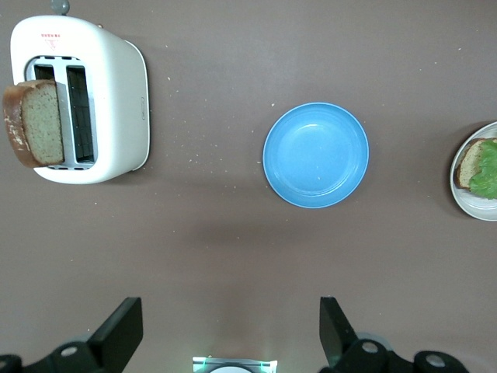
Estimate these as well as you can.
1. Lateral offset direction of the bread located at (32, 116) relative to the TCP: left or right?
Relative to the end effector, the bread located at (32, 116) falls on the left.
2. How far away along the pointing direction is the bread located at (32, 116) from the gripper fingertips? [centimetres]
To be level with the bread located at (32, 116), the gripper must still advance 20.4 cm.
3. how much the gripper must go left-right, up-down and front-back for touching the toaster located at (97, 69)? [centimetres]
Reaching the toaster located at (97, 69) means the fingers travel 19.3 cm to the left, 20.0 cm up and 24.7 cm forward.
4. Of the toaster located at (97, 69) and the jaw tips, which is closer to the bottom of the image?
The jaw tips are nearer the bottom of the image than the toaster located at (97, 69).
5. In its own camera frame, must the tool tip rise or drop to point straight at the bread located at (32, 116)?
As shown by the wrist cam, the gripper reaches the bread located at (32, 116) in aim by moving up.
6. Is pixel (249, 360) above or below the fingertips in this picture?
Pixel (249, 360) appears below the fingertips in the picture.
